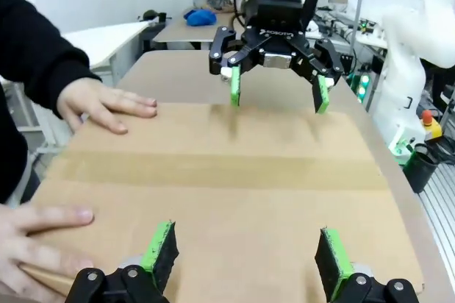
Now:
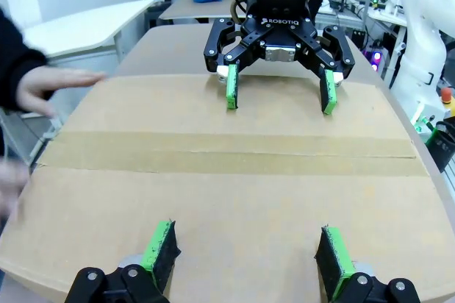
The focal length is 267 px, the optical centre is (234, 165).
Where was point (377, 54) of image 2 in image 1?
[365, 77]
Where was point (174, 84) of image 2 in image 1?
[165, 112]
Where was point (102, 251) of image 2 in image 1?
[102, 251]
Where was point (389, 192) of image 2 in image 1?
[347, 208]
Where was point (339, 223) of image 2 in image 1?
[300, 233]
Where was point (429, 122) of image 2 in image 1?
[409, 144]
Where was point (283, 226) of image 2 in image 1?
[252, 234]
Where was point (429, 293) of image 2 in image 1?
hidden
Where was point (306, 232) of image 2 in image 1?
[271, 239]
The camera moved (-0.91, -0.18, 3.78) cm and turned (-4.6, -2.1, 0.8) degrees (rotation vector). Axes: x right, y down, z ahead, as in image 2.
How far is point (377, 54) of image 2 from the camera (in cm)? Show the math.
Same point in image 1: (365, 77)
Lens distortion: too large to triangulate
Estimated depth ≈ 173.4 cm
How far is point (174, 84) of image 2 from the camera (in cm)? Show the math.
Same point in image 1: (165, 112)
Lens distortion: too large to triangulate
Estimated depth ≈ 27.5 cm
